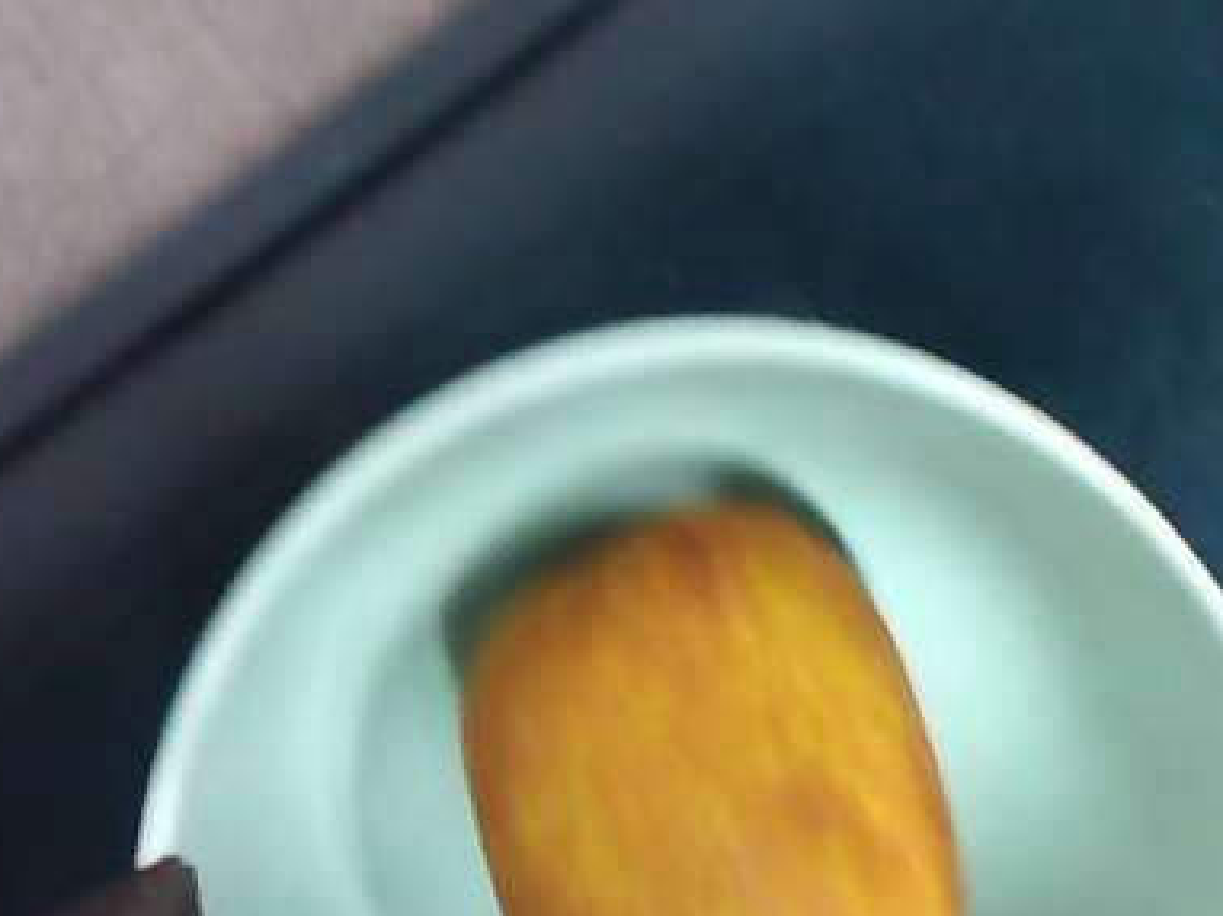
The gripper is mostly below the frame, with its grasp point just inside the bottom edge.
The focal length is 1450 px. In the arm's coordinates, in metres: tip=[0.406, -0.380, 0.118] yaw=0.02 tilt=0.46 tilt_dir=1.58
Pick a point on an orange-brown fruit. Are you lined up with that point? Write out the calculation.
Orange-brown fruit: at (715, 840)
Going straight down, the gripper lands at: (754, 842)
Error right in the image ≈ -0.004 m
Error up in the image ≈ 0.001 m
Image right, in the arm's axes = (cos(yaw), sin(yaw)) = (cos(0.02), sin(0.02)) = (1.000, 0.020)
Image up, in the arm's axes = (-sin(yaw), cos(yaw)) = (-0.020, 1.000)
Move = error right * image right + error up * image up = -0.004 * (1.000, 0.020) + 0.001 * (-0.020, 1.000) = (-0.004, 0.001) m
Target = tip + move = (0.406, -0.380) + (-0.004, 0.001) = (0.402, -0.379) m
Length of the move = sqrt((-0.004)^2 + 0.001^2) = 0.004 m
Lined up (within 0.02 m)? 0.004 < 0.02, so yes
